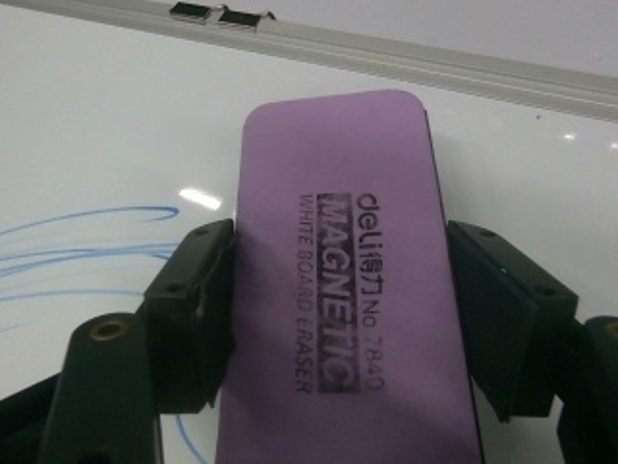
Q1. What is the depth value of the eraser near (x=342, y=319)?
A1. It's roughly 3.1 inches from the lens.

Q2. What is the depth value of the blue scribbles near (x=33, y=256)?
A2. It's roughly 5.6 inches from the lens.

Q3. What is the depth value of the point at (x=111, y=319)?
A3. It's roughly 2.5 inches from the lens.

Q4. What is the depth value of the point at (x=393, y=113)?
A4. It's roughly 3.8 inches from the lens.

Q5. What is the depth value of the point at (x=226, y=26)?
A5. It's roughly 6.9 inches from the lens.

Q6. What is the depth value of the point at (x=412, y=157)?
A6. It's roughly 3.6 inches from the lens.

